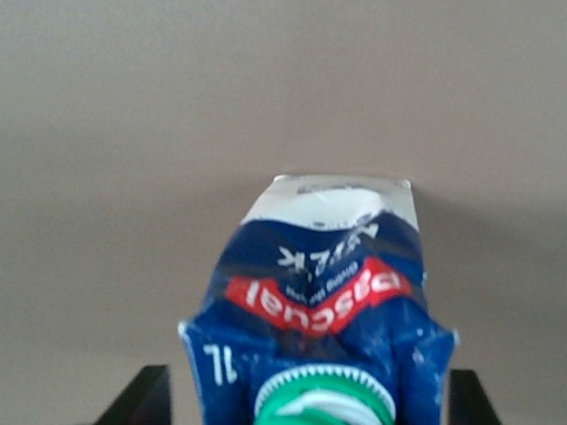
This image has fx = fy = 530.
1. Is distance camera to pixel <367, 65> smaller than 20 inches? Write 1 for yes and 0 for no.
1
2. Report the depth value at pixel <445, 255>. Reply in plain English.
Pixel <445, 255> appears at a camera distance of 11.5 inches.
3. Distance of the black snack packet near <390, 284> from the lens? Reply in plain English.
No black snack packet in view, so I can't say.
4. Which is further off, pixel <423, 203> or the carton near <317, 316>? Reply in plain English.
Between the carton near <317, 316> and pixel <423, 203>, the one that lies farther from the camera is pixel <423, 203>.
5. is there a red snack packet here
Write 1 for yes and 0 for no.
0
